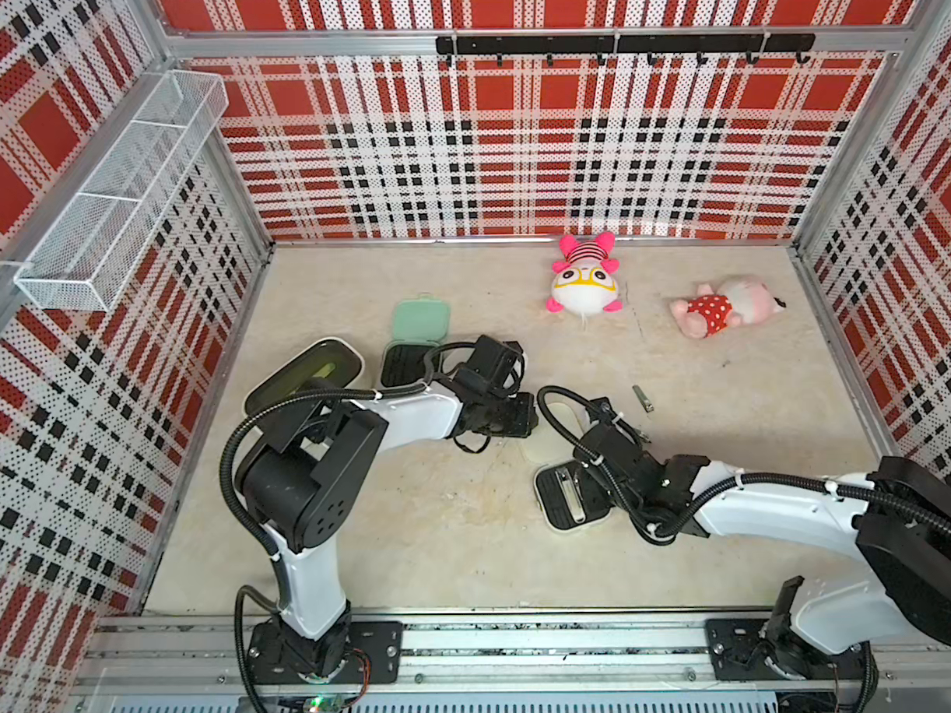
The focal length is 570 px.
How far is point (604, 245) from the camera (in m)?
1.14
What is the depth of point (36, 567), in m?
0.68
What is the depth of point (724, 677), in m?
0.73
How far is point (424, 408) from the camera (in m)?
0.63
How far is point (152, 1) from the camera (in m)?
0.86
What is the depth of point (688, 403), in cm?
99.6
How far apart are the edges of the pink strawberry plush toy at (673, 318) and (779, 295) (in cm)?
20.3
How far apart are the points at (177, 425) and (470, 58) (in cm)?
79.4
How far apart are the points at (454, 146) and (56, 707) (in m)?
1.00
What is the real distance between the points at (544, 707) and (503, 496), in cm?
32.5
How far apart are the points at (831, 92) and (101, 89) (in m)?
1.16
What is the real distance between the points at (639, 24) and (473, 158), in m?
0.39
